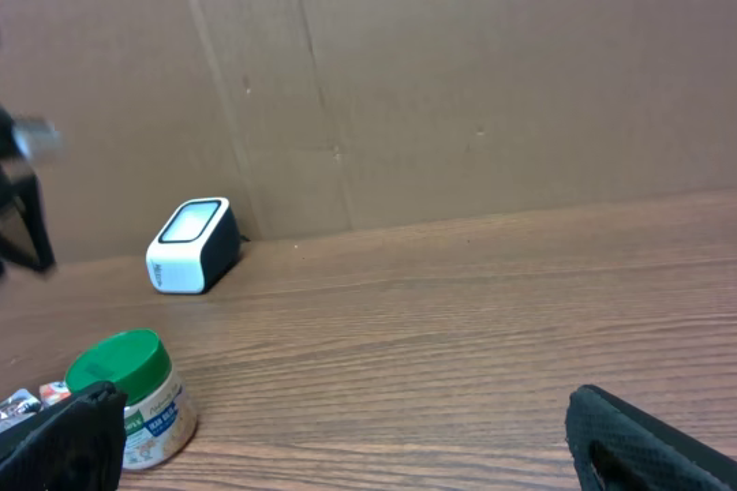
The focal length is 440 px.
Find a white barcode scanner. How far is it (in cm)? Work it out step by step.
Position in the image: (191, 257)
Endpoints: (155, 287), (231, 211)
Size in pixels = sqrt((231 - 155)**2 + (287 - 211)**2) = 107 px
Physical size ~ 14.1 cm
Depth = focal length * physical size / size in pixels = 440 * 14.1 / 107 = 58.0 cm
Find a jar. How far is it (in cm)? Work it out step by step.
Position in the image: (128, 360)
Endpoints: (100, 343), (174, 453)
Size in pixels = sqrt((174 - 100)**2 + (453 - 343)**2) = 133 px
Physical size ~ 10.0 cm
Depth = focal length * physical size / size in pixels = 440 * 10.0 / 133 = 33.1 cm
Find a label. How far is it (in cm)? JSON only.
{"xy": [161, 418], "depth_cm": 32.0}
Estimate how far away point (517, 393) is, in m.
0.32
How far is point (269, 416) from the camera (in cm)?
35.4
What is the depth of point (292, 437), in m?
0.33
